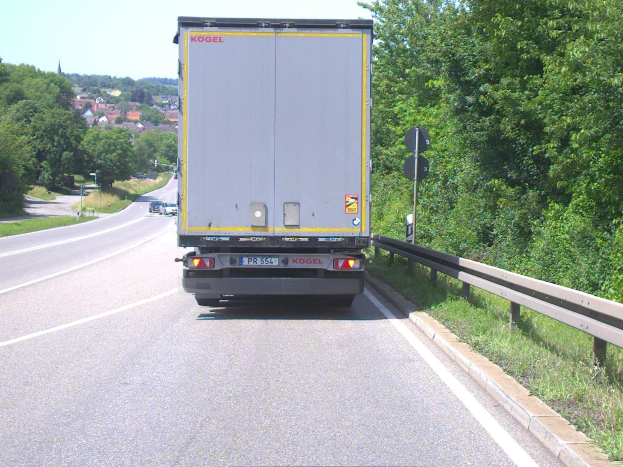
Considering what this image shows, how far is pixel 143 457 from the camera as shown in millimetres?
8078

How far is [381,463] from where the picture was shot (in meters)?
8.06

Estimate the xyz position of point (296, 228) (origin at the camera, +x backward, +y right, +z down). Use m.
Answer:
(-17.46, -0.20, -0.06)

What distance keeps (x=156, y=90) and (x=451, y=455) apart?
10.1m

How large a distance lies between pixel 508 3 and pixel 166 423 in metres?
17.3

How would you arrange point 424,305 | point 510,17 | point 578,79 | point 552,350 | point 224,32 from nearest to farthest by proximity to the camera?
point 552,350, point 224,32, point 424,305, point 578,79, point 510,17

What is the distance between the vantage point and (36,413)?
977cm

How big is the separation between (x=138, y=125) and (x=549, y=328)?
6.08 m

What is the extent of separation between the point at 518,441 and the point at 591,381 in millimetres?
2084

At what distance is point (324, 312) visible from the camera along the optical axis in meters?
19.2

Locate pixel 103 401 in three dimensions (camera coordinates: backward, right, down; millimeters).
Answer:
(-10284, -1602, 1283)

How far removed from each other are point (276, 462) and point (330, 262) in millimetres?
9691

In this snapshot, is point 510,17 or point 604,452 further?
point 510,17

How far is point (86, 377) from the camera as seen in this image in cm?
1184

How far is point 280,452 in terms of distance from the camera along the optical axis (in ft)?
27.1

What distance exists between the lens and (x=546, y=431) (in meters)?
8.70

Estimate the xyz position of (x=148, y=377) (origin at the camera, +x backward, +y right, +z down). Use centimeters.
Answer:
(-1185, -145, 127)

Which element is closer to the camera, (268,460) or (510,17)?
(268,460)

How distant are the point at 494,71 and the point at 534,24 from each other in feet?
17.5

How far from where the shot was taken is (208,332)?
16.0 meters

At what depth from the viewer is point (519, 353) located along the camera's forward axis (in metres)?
12.6

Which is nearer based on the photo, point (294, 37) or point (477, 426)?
point (477, 426)

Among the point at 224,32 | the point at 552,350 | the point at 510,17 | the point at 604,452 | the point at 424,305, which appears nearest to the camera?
the point at 604,452
